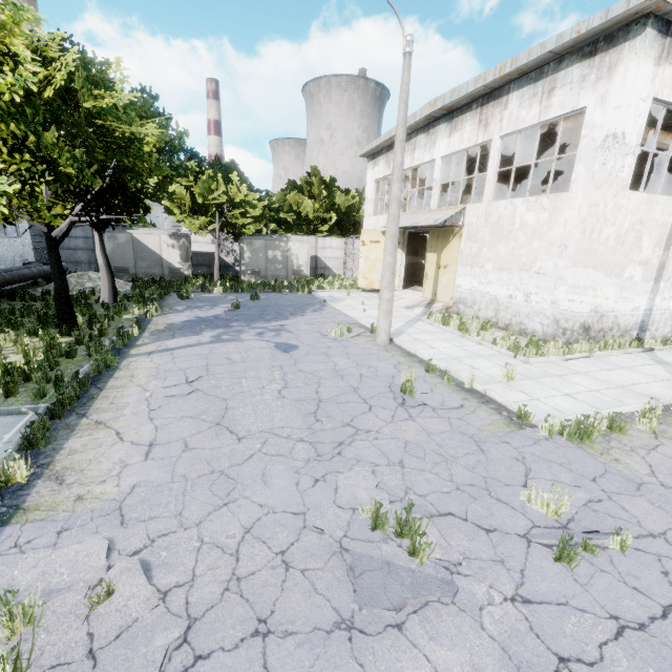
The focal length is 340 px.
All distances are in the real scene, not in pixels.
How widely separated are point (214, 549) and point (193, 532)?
0.38 meters

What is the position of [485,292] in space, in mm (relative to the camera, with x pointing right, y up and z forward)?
(6878, 2003, 15445)

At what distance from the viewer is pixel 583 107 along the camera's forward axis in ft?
36.6

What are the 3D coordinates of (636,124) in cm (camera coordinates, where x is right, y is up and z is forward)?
(915, 643, 1022)

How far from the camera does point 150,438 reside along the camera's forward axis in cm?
569

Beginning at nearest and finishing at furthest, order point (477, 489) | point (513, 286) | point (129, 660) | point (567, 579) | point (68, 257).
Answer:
point (129, 660) < point (567, 579) < point (477, 489) < point (513, 286) < point (68, 257)

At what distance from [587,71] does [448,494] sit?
46.2ft

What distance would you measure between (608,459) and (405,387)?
148 inches

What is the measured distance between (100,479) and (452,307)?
16421 mm

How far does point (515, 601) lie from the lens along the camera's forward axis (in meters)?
3.33

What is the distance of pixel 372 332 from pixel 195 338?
20.8 feet

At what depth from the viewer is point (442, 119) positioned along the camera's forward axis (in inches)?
696

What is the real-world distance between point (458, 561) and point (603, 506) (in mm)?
2567

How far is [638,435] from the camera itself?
6555mm

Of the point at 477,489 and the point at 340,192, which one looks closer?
the point at 477,489

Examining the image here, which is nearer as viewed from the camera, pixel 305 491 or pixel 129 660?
pixel 129 660

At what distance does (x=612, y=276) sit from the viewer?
38.3 feet

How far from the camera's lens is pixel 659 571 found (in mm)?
3721

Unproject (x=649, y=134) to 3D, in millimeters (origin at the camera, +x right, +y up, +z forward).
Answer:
(13402, 8598, 14367)

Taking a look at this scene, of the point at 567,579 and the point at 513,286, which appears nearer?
the point at 567,579

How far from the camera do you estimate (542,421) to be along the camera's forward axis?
6.66 metres

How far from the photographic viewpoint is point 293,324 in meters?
13.8

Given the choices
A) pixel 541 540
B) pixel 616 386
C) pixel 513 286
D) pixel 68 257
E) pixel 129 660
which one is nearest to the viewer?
pixel 129 660
